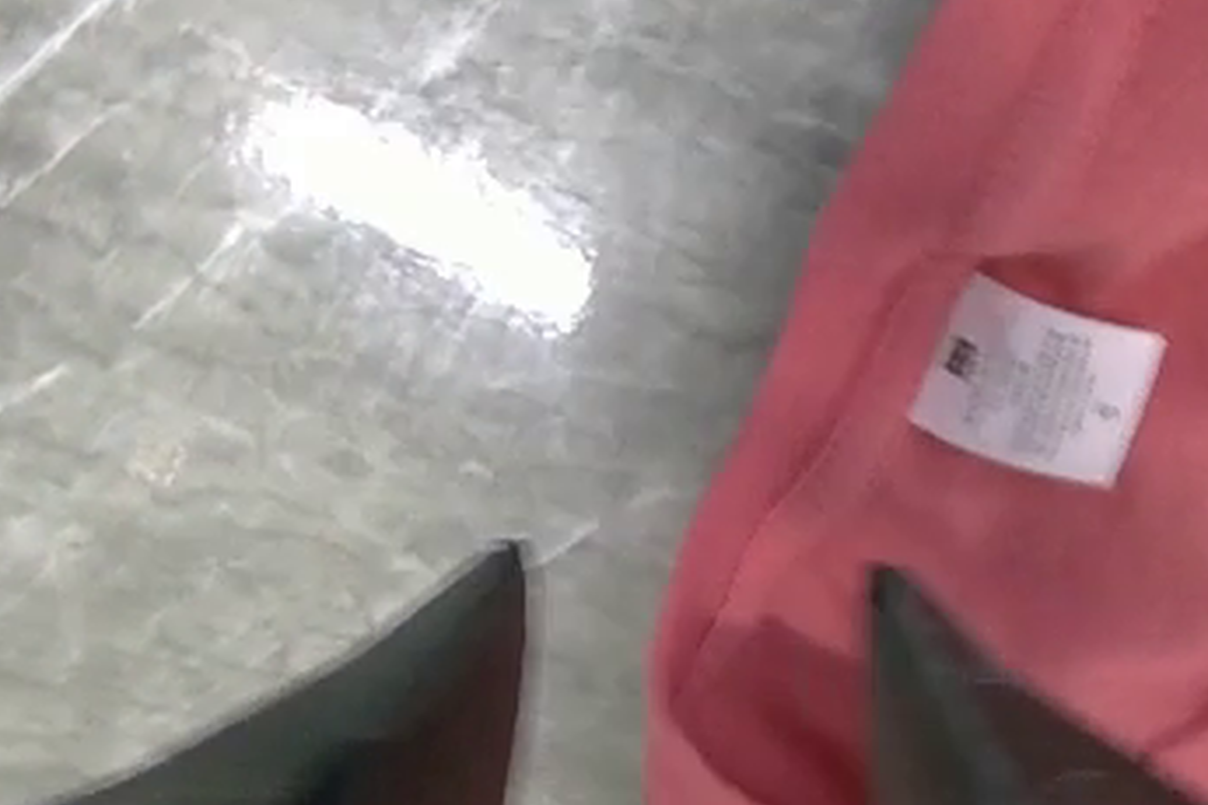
The white label at column 1038, row 390 has a depth from the camera of 8.1 in.
The white label at column 1038, row 390 is roughly 1.3 in across.
